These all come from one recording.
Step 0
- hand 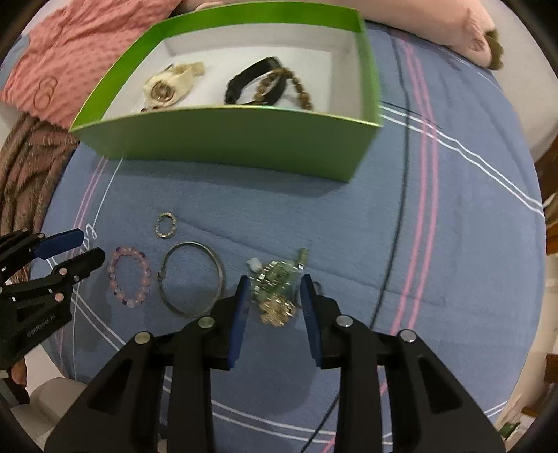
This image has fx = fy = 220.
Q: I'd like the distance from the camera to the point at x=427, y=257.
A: About 0.146 m from the camera.
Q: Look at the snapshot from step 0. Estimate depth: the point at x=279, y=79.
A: 0.159 m, roughly.
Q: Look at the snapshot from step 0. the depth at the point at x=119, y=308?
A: It's 0.157 m away.
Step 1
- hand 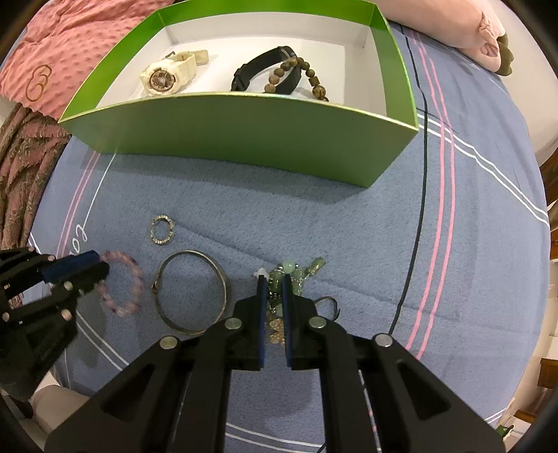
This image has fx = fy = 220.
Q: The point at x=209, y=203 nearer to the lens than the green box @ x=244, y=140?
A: no
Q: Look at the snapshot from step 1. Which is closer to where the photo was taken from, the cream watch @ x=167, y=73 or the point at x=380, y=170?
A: The point at x=380, y=170 is closer.
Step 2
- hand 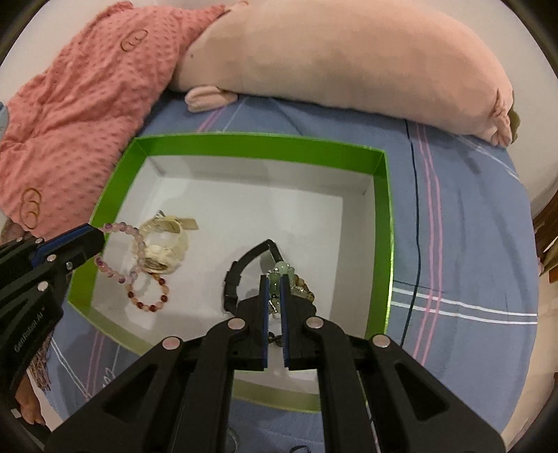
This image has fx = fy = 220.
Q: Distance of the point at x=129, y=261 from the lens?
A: Depth: 0.220 m.
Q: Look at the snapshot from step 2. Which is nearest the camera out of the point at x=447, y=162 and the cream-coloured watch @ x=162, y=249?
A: The closer one is the cream-coloured watch @ x=162, y=249.
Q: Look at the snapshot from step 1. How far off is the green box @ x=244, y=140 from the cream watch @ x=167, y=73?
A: Around 0.131 m, point to point.
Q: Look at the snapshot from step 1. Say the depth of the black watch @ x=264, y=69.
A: Somewhere near 0.175 m.
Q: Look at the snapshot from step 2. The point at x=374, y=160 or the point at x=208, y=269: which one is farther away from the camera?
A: I think the point at x=208, y=269.
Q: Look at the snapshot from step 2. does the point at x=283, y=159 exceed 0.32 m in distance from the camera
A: no
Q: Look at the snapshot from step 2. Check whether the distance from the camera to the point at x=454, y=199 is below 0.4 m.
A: yes
